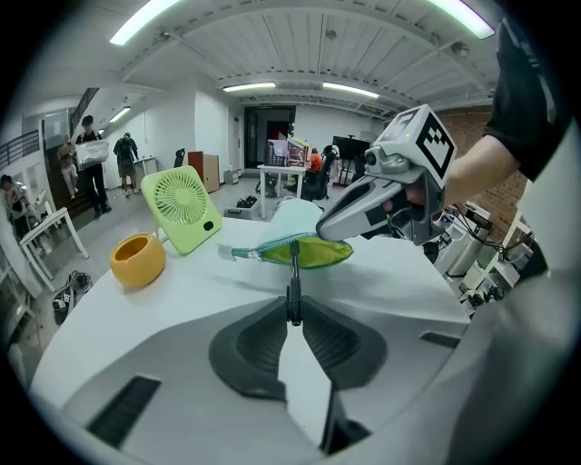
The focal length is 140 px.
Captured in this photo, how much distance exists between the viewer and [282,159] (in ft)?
5.201

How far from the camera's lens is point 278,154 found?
155.3 cm

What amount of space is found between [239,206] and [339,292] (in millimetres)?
1982

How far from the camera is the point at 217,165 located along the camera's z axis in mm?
2940

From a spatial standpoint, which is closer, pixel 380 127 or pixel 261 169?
pixel 261 169

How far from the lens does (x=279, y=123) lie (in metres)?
3.980

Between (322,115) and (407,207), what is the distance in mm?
5110

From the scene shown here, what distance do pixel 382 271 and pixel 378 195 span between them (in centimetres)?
17.7

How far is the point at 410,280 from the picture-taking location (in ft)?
0.692

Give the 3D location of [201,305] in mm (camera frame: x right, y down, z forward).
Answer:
(-118, 97, 150)

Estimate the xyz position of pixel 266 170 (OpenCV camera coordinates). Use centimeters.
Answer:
(-30.3, -76.7, 158.8)

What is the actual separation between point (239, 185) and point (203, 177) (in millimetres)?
1115

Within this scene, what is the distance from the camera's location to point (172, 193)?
0.210 meters

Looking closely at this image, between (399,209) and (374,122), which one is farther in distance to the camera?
(374,122)

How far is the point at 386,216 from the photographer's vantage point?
0.424 feet

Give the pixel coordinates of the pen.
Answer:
(292, 277)

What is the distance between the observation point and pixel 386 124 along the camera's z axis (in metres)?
3.402

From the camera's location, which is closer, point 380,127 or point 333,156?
point 333,156
